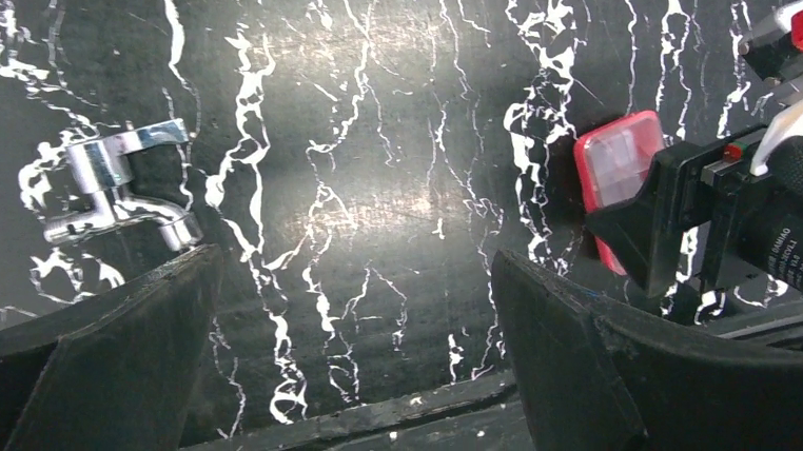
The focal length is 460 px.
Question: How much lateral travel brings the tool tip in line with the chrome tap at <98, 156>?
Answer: 148 millimeters left

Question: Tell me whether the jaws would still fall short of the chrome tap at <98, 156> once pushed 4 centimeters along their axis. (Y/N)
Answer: Y

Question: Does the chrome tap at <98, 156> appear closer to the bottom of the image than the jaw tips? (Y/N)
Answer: N

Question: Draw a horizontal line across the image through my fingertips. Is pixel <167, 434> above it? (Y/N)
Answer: N

